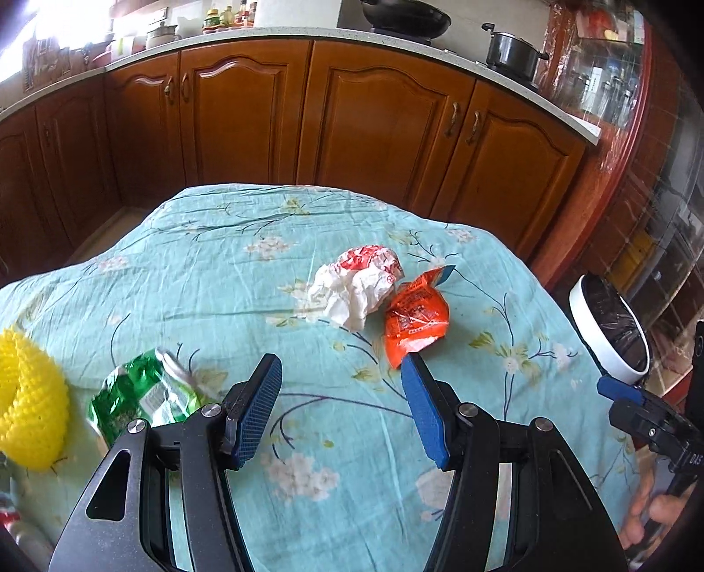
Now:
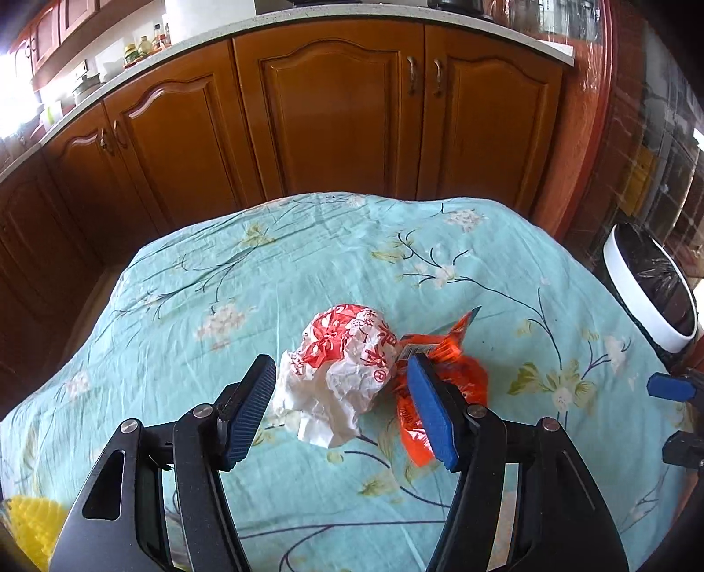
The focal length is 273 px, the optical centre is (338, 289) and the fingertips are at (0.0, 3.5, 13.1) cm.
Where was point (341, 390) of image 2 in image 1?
[363, 284]
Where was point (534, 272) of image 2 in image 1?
[505, 282]
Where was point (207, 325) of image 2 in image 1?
[257, 244]
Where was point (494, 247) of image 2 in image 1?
[478, 258]
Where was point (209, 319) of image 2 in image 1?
[259, 241]
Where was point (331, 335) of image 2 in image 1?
[362, 255]
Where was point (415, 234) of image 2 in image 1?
[422, 233]
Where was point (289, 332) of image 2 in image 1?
[320, 264]
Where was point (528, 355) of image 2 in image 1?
[488, 328]
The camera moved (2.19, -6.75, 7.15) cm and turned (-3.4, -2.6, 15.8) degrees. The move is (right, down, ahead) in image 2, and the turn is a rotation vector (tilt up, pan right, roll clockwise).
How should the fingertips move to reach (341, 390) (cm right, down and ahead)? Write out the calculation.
Same point in image 1: (363, 284)
Lens distortion: small
Without the rotation = (363, 284) rotated by (3.4, 2.6, -15.8) degrees = (371, 260)
Disparity in y = 260 − 390 = -130 px
Pixels from centre = 260 − 289 = -29 px
Depth = (focal length × move down − pixels from centre × move ahead) / disparity = (273 × (-6.75) − (-29) × 7.15) / (-130) = (-1842.75 − (-207.35)) / (-130) = -1635.4 / (-130) = 12.6 cm
Right of the camera ≈ 0.1 cm
Down from the camera ≈ 4.9 cm
From the fingertips = (right, down, depth) − fingertips = (0.1, 4.9, 12.6) − (0.0, 3.5, 13.1) = (0.1, 1.4, -0.5) cm
Is that point where the fingertips would close? maybe
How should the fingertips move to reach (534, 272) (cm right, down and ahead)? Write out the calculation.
Same point in image 1: (505, 282)
Lens distortion: too large to triangulate
Depth by eye ≈ 21.2 cm
Right of the camera ≈ 18.8 cm
Down from the camera ≈ -1.6 cm
From the fingertips = (right, down, depth) − fingertips = (18.8, -1.6, 21.2) − (0.0, 3.5, 13.1) = (18.8, -5.1, 8.1) cm
Is that point where the fingertips would close? no
